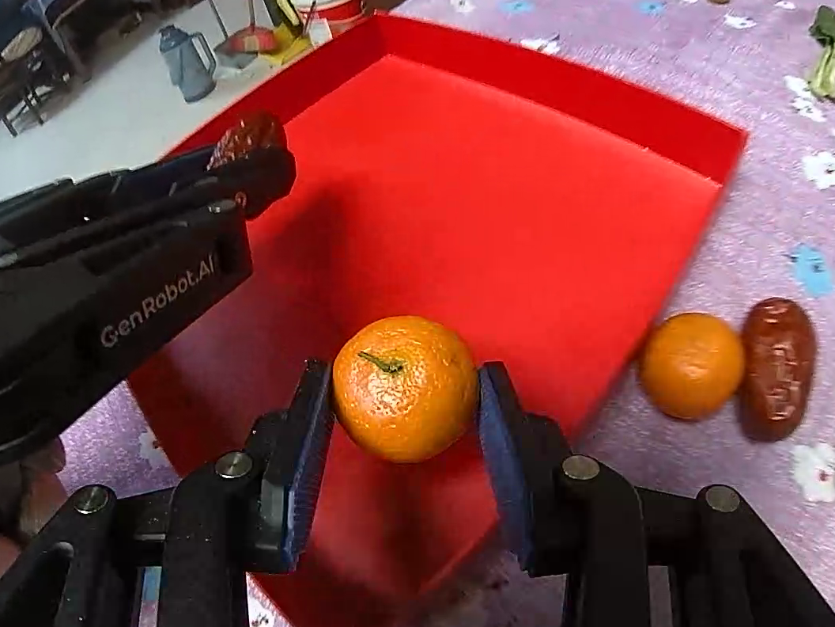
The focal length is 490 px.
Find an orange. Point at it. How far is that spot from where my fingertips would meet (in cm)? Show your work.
Where the fingertips would meet: pixel (404, 381), depth ~ 12.9 cm
Orange: pixel (406, 378), depth ~ 10.3 cm
Ahead = object depth - fingertip depth = 10.3 - 12.9 = -2.6 cm
Right of the fingertips ~ 0.0 cm
Down from the fingertips ~ -0.8 cm
Total distance = sqrt(ahead**2 + right**2 + down**2) = sqrt((-2.6)**2 + 0.0**2 + (-0.8)**2) = 2.7 cm
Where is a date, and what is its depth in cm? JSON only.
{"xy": [779, 338], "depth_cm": 11.7}
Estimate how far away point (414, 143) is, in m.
0.25
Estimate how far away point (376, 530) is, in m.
0.13
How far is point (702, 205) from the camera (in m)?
0.18
